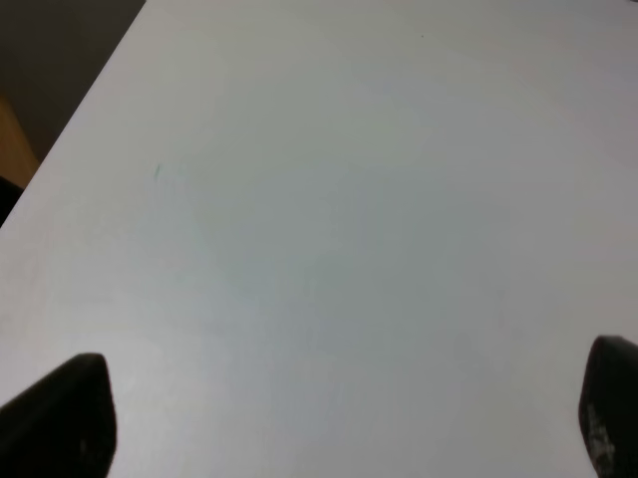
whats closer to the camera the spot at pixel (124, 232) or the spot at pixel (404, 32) The spot at pixel (124, 232).
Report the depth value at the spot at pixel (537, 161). 42.9 centimeters.
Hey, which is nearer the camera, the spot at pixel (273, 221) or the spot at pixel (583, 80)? The spot at pixel (273, 221).
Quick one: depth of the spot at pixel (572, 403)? 32.3 centimeters.
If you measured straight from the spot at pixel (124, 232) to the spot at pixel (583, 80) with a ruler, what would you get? 37.6 centimeters.
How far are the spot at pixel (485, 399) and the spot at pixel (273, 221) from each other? 15.7 centimeters.
